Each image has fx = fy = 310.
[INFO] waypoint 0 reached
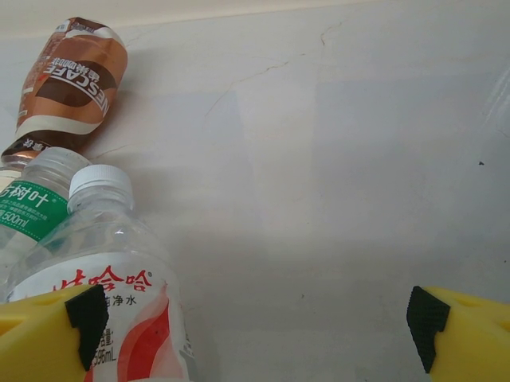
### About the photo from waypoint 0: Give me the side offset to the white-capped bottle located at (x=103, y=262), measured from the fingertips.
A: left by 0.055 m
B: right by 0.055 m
A

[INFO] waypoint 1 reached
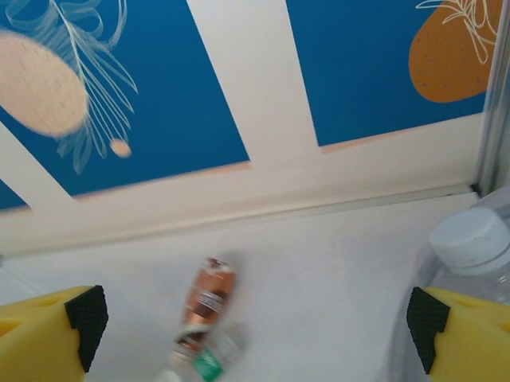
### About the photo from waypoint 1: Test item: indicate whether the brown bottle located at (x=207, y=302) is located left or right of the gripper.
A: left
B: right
A

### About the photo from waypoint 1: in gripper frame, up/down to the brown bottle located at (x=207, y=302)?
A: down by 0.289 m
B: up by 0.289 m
A

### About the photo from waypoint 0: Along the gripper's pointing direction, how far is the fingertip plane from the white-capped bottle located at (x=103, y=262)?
0.019 m

